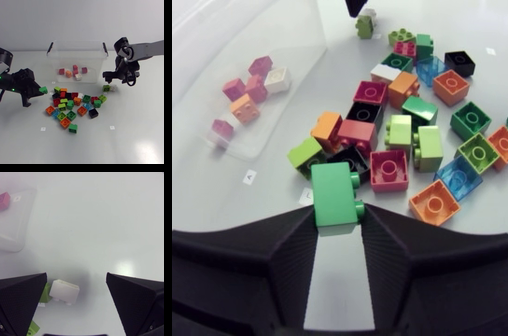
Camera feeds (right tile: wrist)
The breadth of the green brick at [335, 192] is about 2.0 centimetres.
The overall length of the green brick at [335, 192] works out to 3.1 centimetres.
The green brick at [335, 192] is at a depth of 10.2 centimetres.
